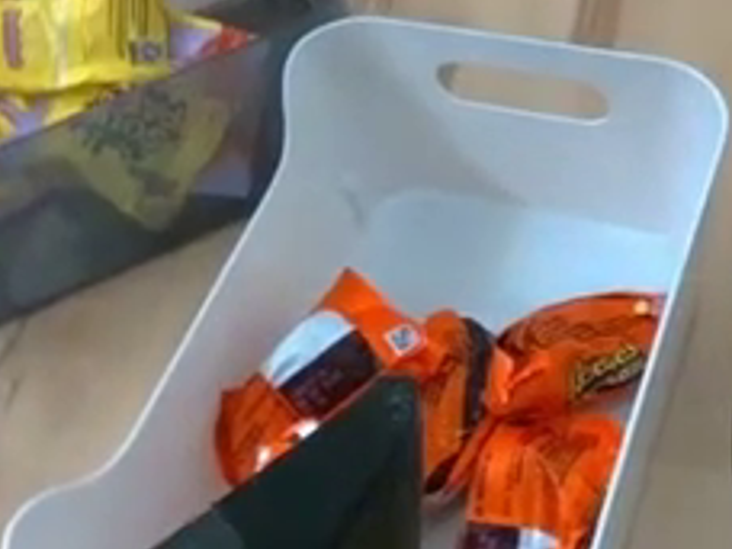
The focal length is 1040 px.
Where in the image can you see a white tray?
[512,85]

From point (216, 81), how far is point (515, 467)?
15.5cm

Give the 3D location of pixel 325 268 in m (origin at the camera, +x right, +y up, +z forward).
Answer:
(-0.013, 0.002, 0.361)

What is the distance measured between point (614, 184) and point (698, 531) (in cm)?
11.2

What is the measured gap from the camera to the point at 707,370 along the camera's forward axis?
319mm

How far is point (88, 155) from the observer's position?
0.349 meters

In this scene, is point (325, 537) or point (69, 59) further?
point (69, 59)

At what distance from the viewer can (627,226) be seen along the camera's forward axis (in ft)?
1.140

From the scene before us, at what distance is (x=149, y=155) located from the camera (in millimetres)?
359

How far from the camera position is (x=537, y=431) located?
0.295 meters

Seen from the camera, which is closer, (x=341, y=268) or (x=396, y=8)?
(x=341, y=268)

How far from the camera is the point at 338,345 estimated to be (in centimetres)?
31.1

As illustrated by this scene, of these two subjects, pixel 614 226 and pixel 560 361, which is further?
pixel 614 226

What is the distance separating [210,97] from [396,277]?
87 mm

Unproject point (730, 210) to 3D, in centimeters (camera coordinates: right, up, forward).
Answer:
(12.6, 2.2, 34.7)

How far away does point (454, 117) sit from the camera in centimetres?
34.2

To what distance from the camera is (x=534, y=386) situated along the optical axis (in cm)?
29.3

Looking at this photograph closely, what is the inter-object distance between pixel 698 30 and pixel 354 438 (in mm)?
349
